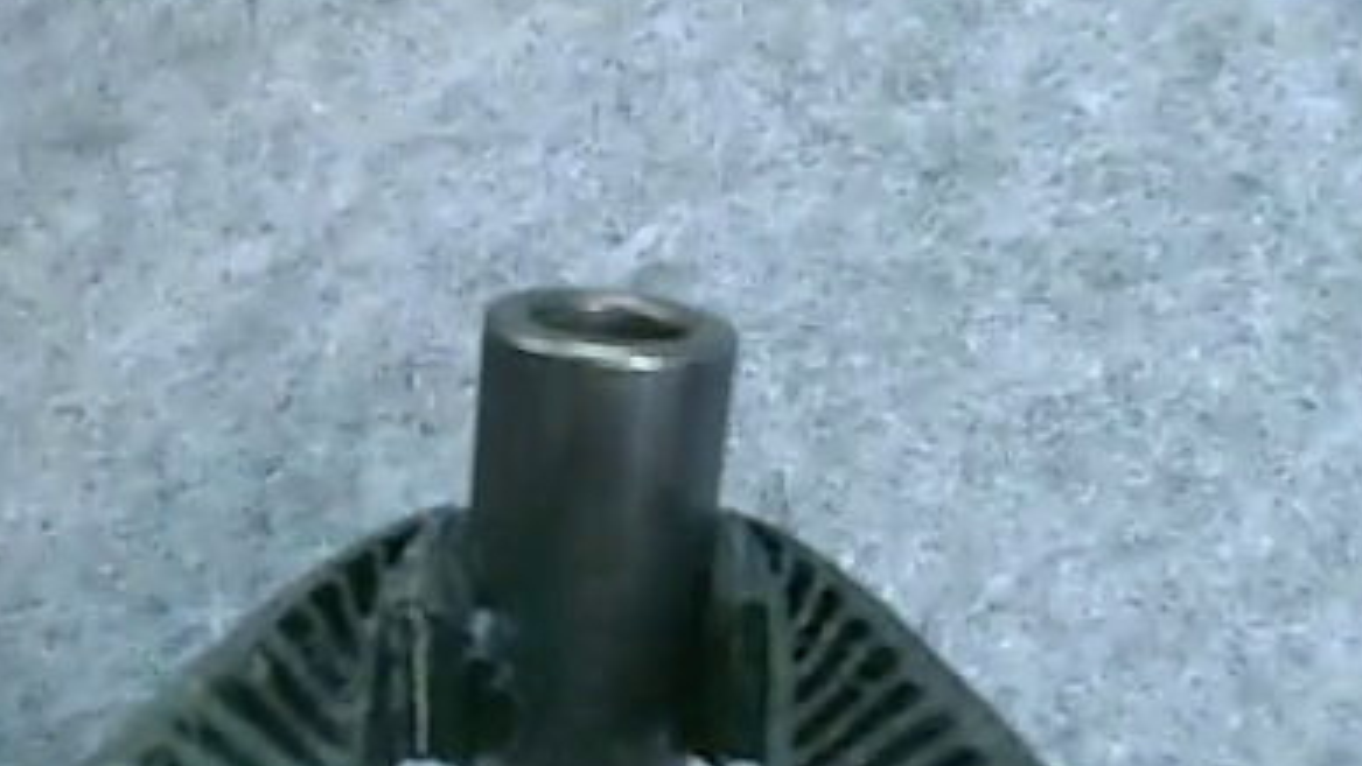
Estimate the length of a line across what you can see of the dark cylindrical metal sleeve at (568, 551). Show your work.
Real span ≈ 1.9 cm
Edge pixels: (468, 542), (712, 565)
Span in the image = √((712 - 468)² + (565 - 542)²) = 245 px
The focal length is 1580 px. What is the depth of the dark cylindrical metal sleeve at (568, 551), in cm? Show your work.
Depth = focal length · real span / span in the image = 1580 · 1.9 / 245 = 12.3 cm
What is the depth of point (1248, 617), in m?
0.185
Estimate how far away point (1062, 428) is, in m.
0.195
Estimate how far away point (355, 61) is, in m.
0.223
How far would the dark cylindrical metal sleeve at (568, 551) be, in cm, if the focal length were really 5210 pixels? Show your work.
Depth = focal length · real span / span in the image = 5210 · 1.9 / 245 = 40.4 cm
